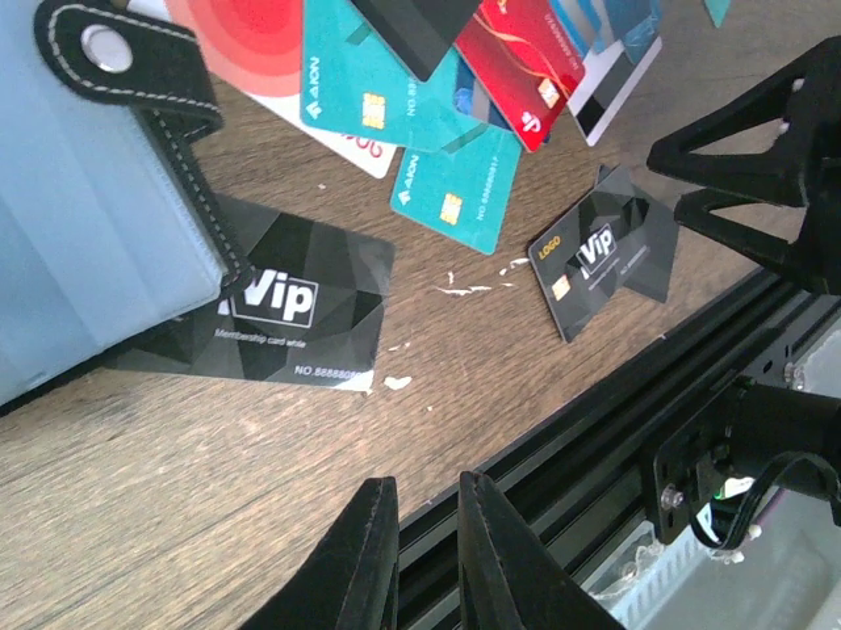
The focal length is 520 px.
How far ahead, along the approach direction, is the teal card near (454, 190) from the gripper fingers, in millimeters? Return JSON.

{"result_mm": 132}

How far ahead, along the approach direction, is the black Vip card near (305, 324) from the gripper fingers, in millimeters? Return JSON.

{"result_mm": 81}

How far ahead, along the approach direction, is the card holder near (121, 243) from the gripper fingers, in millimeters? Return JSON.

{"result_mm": 47}

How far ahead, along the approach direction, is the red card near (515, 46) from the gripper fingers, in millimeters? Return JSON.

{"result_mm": 164}

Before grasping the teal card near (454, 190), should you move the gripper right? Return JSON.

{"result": true}

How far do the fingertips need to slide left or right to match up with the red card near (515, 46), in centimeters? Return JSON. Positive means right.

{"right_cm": 3.6}

